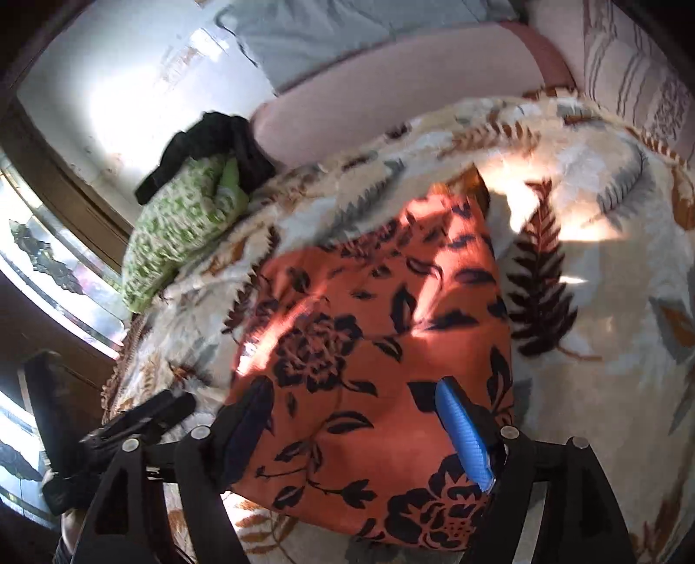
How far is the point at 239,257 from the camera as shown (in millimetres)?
456

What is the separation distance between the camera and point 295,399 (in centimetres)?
19.2

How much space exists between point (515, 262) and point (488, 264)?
6.0 cm

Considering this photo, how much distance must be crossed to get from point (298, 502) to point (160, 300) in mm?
688

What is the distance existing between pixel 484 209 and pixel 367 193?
180 millimetres

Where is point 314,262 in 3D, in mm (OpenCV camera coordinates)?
(-40, -46, 280)

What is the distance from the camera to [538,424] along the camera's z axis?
0.138 m

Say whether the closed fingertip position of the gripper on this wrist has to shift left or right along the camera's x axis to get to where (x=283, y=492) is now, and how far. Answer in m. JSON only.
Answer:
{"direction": "left", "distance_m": 0.051}

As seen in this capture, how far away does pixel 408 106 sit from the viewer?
38.6cm

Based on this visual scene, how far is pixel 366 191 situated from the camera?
37.5cm

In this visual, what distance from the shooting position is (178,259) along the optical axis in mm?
542

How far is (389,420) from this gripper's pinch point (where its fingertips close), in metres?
0.044

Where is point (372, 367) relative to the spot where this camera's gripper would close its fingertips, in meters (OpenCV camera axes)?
(0.013, 0.005, 0.047)

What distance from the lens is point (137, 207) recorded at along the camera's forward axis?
0.930m

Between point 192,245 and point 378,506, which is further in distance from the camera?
point 192,245

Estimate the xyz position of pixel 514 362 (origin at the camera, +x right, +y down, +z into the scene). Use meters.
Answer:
(0.121, 0.042, 0.171)

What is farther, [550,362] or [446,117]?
[446,117]

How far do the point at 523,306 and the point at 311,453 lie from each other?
19.9 centimetres

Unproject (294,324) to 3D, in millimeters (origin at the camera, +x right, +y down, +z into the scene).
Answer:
(-51, 17, 234)

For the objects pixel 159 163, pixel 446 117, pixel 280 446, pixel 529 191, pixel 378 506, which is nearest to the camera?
pixel 378 506

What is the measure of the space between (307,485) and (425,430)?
0.294 feet

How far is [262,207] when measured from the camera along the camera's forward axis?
53.6 centimetres

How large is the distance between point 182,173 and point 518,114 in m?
0.731

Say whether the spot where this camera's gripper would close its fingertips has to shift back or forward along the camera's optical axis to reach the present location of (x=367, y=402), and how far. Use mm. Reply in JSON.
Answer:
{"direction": "forward", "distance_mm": 34}

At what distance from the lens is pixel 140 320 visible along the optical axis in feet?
2.102

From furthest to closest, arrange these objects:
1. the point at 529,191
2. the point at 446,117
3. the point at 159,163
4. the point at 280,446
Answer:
the point at 159,163 → the point at 446,117 → the point at 529,191 → the point at 280,446

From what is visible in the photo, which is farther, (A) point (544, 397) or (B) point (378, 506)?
(A) point (544, 397)
